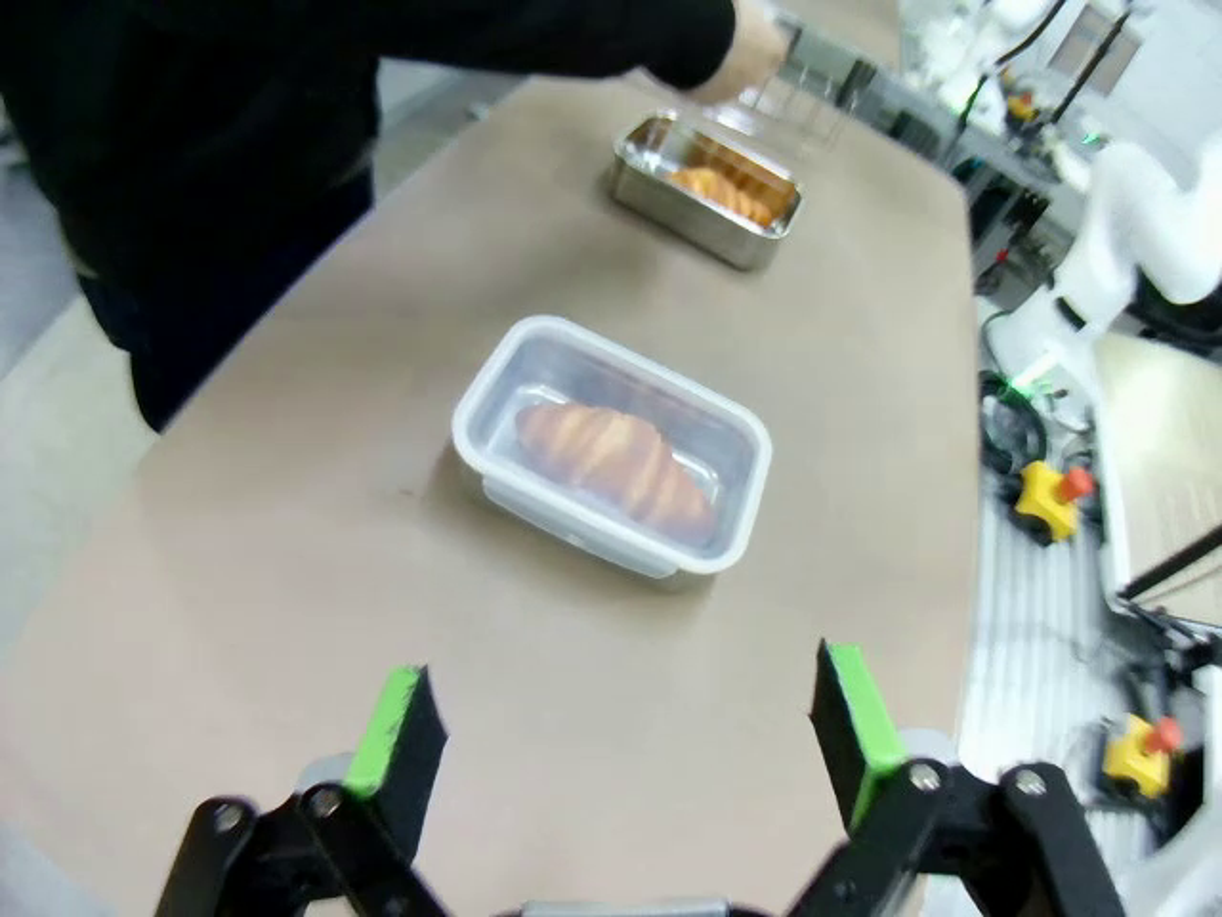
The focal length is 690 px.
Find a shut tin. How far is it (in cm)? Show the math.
Position in the image: (613, 442)
Edge pixels: (471, 384), (753, 521)
Apparent size = sqrt((753 - 471)^2 + (521 - 384)^2) = 314 px
True size ≈ 19.7 cm
Distance = focal length * true size / apparent size = 690 * 19.7 / 314 = 43.3 cm
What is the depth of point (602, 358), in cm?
46.3
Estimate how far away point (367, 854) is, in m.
0.084
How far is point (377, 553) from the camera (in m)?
0.407
